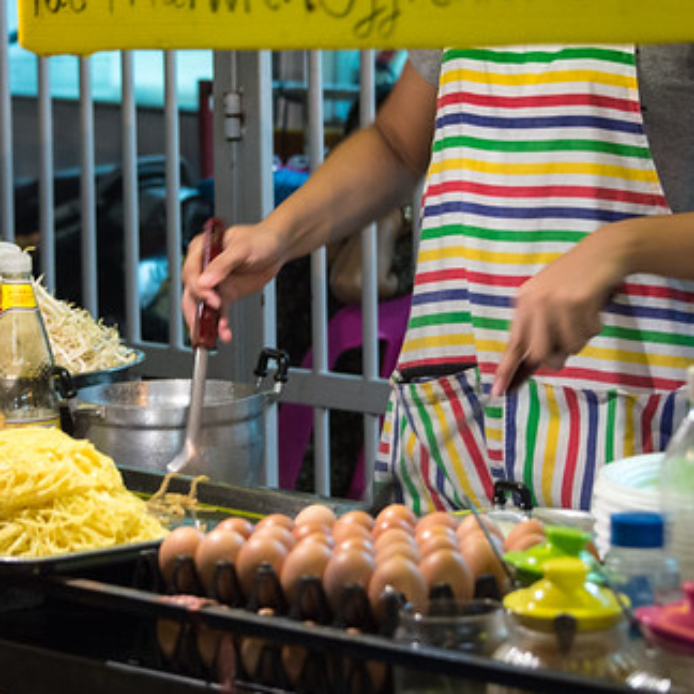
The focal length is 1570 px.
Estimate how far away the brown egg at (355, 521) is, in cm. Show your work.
Edge pixels: (333, 524), (374, 522)
Physical size: about 4.4 cm
Size in the image = sqrt((374 - 333)^2 + (524 - 522)^2) = 41 px
Depth = focal length * physical size / size in the image = 1570 * 4.4 / 41 = 168.5 cm
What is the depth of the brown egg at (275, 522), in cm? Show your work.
Edge pixels: (257, 522), (294, 524)
Physical size: about 4.0 cm
Size in the image = sqrt((294 - 257)^2 + (524 - 522)^2) = 37 px
Depth = focal length * physical size / size in the image = 1570 * 4.0 / 37 = 169.7 cm
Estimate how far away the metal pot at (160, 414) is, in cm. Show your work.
Edge pixels: (71, 404), (276, 404)
Physical size: about 30.3 cm
Size in the image = 276 - 71 = 205 px
Depth = focal length * physical size / size in the image = 1570 * 30.3 / 205 = 232.1 cm
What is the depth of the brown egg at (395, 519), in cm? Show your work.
Edge pixels: (373, 522), (417, 519)
Physical size: about 4.7 cm
Size in the image = sqrt((417 - 373)^2 + (522 - 519)^2) = 44 px
Depth = focal length * physical size / size in the image = 1570 * 4.7 / 44 = 167.7 cm
